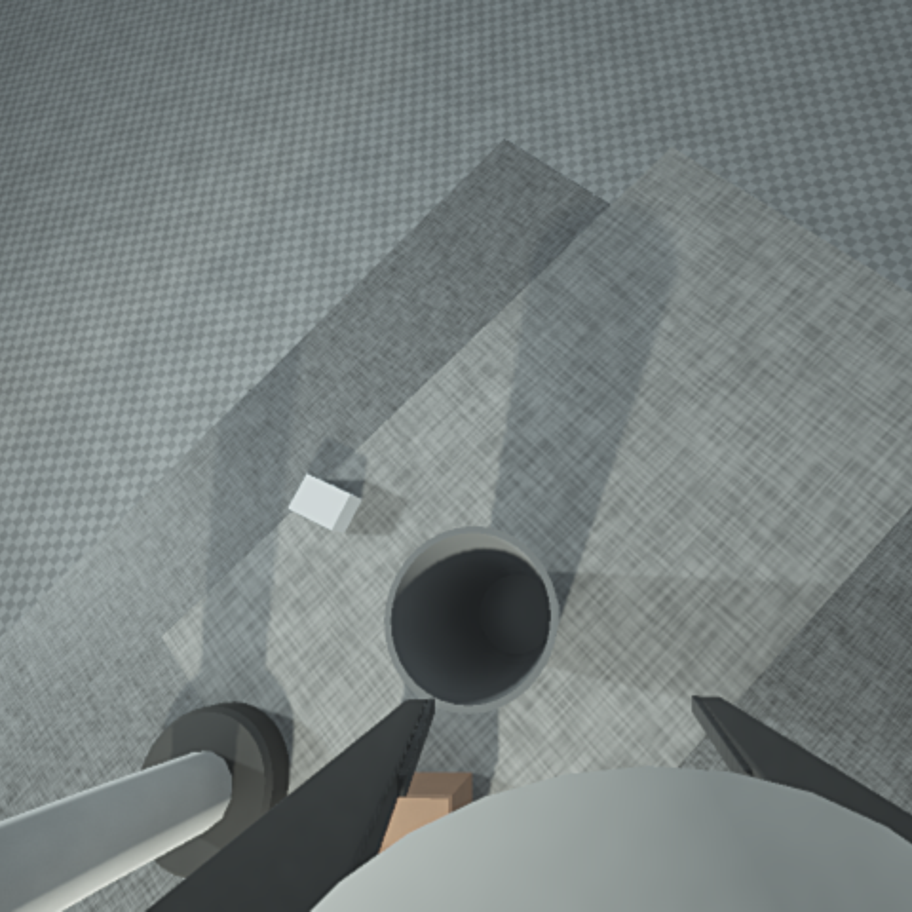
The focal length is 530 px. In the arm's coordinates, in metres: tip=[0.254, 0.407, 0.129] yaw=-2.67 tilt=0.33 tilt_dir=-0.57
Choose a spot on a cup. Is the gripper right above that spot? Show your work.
Cup: at (472, 620)
Going straight down, the gripper lands at: (595, 650)
Gap right in the image ≈ -0.071 m
Gap up in the image ≈ 0.018 m
Image right, in the arm's axes = (cos(yaw), sin(yaw)) = (cos(-2.67), sin(-2.67)) = (-0.891, -0.454)
Image up, in the arm's axes = (-sin(yaw), cos(yaw)) = (0.454, -0.891)
Move = gap right × image right + gap up × image up = -0.071 × (-0.891, -0.454) + 0.018 × (0.454, -0.891) = (0.071, 0.016) m
Goal = tip + move = (0.254, 0.407) + (0.071, 0.016) = (0.325, 0.423) m
Length of the move = √(0.071² + 0.016²) = 0.073 m
Lined up (within 0.02 m)? 0.073 ≥ 0.02, so no
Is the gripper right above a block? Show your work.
Block: at (325, 504)
Going straight down, the gripper lands at: (595, 650)
Gap right in the image ≈ -0.173 m
Gap up in the image ≈ 0.093 m
Image right, in the arm's axes = (cos(yaw), sin(yaw)) = (cos(-2.67), sin(-2.67)) = (-0.891, -0.454)
Image up, in the arm's axes = (-sin(yaw), cos(yaw)) = (0.454, -0.891)
Move = gap right × image right + gap up × image up = -0.173 × (-0.891, -0.454) + 0.093 × (0.454, -0.891) = (0.196, -0.004) m
Goal = tip + move = (0.254, 0.407) + (0.196, -0.004) = (0.450, 0.403) m
Length of the move = √(0.196² + (-0.004)²) = 0.196 m
Lined up (within 0.02 m)? 0.196 ≥ 0.02, so no
